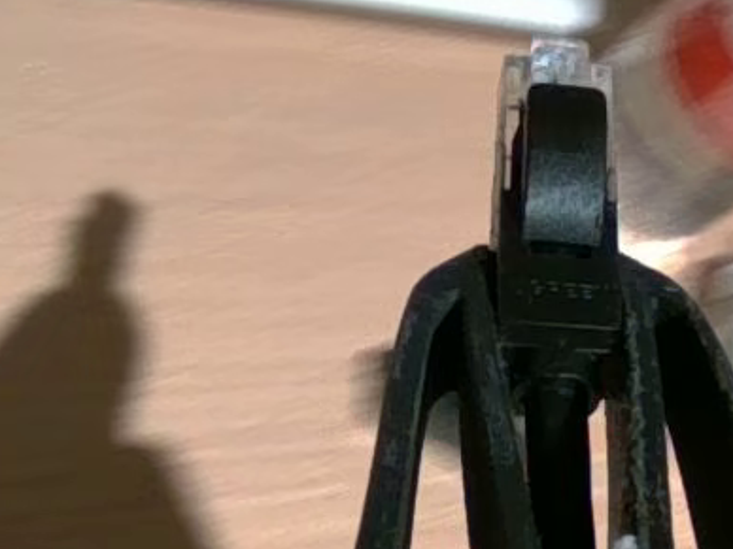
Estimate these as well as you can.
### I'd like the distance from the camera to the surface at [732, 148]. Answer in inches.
approximately 14.7 in

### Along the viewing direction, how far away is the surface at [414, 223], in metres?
approximately 0.388 m

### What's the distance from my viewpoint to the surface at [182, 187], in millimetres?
approximately 364 mm

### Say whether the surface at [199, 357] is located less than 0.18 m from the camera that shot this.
no

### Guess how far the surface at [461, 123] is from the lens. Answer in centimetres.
approximately 41.1 cm

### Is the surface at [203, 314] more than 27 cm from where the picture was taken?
yes

